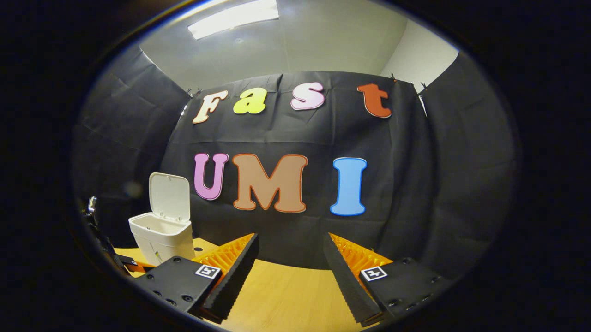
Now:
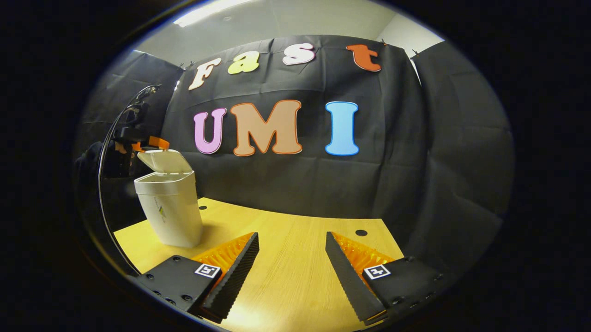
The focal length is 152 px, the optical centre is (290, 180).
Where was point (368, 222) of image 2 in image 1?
hidden
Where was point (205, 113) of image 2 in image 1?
[206, 155]
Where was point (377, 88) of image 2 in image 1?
[387, 138]
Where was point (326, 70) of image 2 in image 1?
[335, 119]
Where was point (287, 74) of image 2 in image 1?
[295, 122]
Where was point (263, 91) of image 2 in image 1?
[269, 140]
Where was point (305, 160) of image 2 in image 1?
[308, 219]
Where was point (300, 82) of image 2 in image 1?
[308, 134]
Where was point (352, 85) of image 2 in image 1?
[361, 136]
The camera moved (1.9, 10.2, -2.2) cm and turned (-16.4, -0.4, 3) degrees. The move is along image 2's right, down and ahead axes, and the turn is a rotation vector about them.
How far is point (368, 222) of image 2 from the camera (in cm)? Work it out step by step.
Match in image 1: hidden, so can't triangulate
Depth by eye ~ 61.6 cm
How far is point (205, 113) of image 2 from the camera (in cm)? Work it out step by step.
Match in image 1: (206, 155)
Lens distortion: too large to triangulate
Depth by eye ~ 71.6 cm
